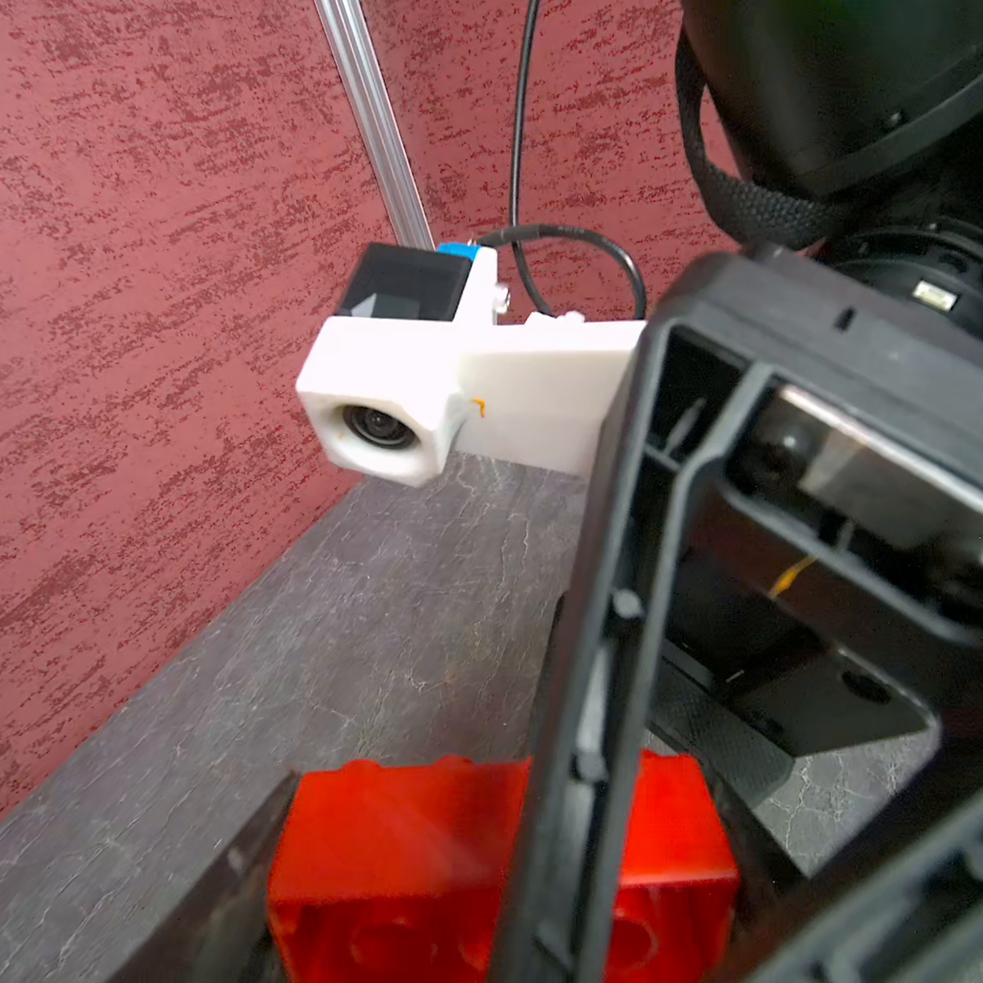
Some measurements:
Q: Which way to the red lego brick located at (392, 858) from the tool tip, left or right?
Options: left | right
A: left
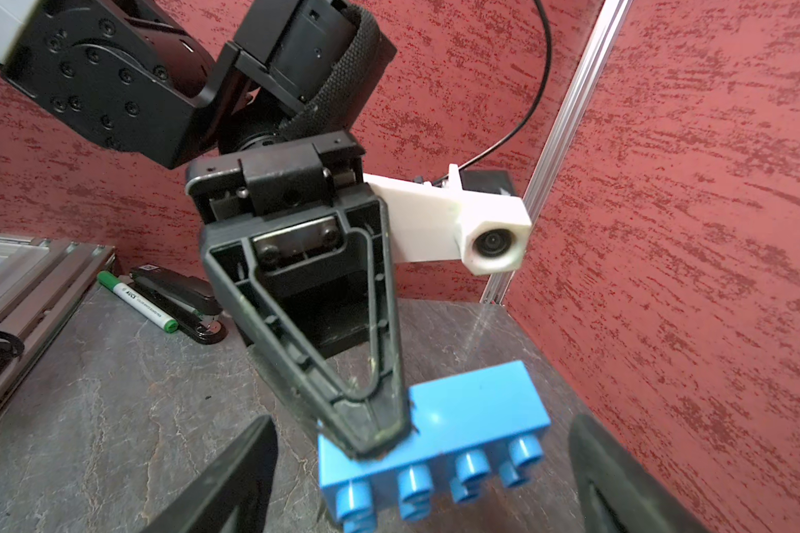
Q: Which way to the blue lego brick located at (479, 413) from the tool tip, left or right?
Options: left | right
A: right
